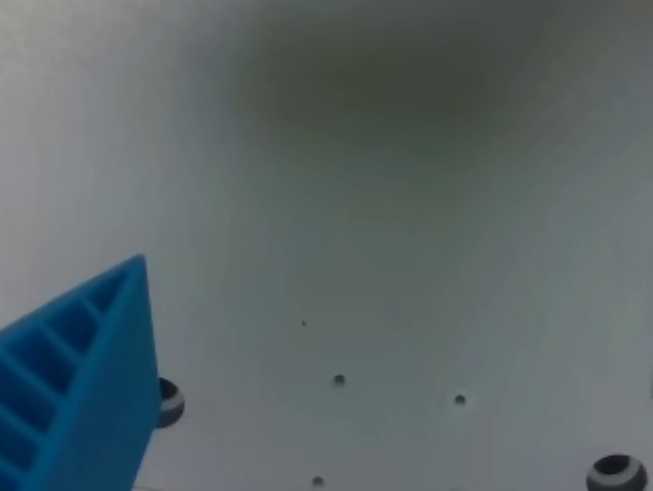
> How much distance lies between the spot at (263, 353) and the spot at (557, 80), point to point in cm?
11.8
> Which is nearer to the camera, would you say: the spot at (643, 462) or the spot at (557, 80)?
spot at (557, 80)
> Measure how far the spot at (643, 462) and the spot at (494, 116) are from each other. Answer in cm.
12.3
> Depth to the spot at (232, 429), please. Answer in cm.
39.0
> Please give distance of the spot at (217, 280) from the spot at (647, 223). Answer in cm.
12.4
